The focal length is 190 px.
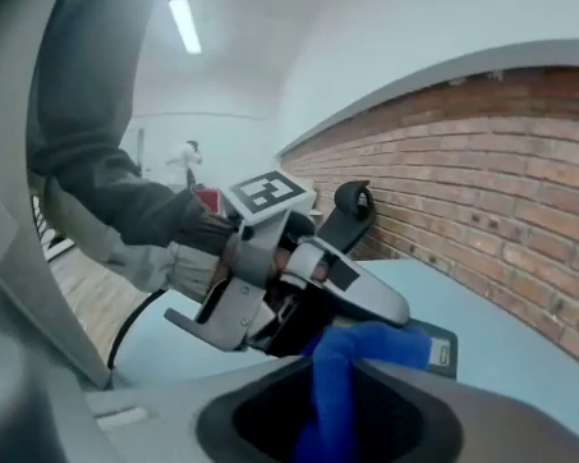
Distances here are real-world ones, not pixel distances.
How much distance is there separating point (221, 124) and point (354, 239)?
12.417 feet

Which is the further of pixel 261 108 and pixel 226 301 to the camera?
pixel 261 108

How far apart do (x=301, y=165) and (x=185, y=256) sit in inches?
93.00

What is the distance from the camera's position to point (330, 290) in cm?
13.0

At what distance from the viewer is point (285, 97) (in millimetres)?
2898

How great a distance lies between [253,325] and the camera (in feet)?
0.406

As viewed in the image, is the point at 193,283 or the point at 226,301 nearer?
the point at 226,301

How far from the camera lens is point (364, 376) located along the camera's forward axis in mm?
72

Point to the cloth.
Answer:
[330,436]

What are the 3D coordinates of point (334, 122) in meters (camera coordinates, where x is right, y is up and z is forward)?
(0.289, 0.799, 1.309)

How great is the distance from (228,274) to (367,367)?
0.383ft

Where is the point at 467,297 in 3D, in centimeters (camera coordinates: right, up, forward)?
(47.9, -16.8, 36.3)

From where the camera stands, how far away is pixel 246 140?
363.2 cm

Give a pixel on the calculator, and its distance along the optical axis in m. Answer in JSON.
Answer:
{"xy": [436, 352], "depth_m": 0.098}

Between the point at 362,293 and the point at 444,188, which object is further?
the point at 444,188

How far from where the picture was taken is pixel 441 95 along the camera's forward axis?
1.700ft

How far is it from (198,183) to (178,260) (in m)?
3.992

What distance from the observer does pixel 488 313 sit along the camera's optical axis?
28.4cm

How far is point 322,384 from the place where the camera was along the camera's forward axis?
8.2 cm
